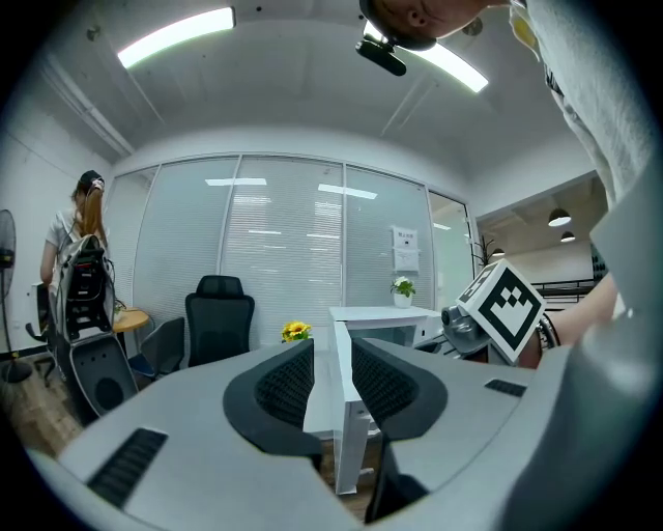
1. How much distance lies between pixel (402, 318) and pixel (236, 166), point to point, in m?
Straight line: 1.92 meters.
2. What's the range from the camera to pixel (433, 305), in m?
Maybe 1.64 meters.
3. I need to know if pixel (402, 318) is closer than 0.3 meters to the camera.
No
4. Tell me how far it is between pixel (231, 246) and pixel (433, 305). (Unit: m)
I get 2.24 meters.
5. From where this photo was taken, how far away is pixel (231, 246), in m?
Close to 1.28 meters.
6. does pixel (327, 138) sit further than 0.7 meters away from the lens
Yes
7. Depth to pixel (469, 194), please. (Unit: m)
Estimated at 2.08 meters.
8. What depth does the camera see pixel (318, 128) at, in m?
The depth is 1.61 meters.
